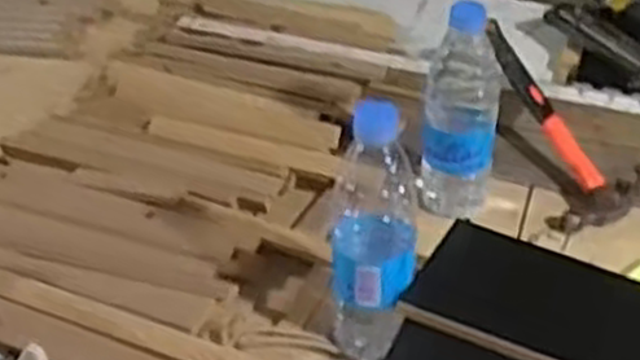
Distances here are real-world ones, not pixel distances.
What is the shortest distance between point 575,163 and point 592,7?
0.261 m

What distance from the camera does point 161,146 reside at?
961 mm

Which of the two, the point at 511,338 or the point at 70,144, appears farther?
the point at 70,144

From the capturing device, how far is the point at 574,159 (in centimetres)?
92.7

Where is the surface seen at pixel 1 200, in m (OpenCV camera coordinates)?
(-0.273, 0.018, 0.924)

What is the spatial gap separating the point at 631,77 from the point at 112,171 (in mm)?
521

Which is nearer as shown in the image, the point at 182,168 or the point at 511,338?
the point at 511,338

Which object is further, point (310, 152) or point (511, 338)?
point (310, 152)

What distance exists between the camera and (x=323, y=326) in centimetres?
80.6

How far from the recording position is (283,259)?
0.869m

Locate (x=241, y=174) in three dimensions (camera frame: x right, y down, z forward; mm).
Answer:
(-70, -5, 935)

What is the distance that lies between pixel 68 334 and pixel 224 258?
0.483 feet

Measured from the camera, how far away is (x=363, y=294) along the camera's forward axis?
741mm

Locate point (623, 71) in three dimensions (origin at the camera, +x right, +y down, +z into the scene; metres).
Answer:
(0.317, -0.114, 0.995)

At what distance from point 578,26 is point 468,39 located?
0.294m

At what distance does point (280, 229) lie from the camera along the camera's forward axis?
897mm

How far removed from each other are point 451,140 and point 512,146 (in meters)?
0.150

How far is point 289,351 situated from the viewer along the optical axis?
2.587 ft

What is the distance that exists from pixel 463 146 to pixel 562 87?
0.202 metres

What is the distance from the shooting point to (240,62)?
3.354ft

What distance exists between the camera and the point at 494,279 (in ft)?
2.525
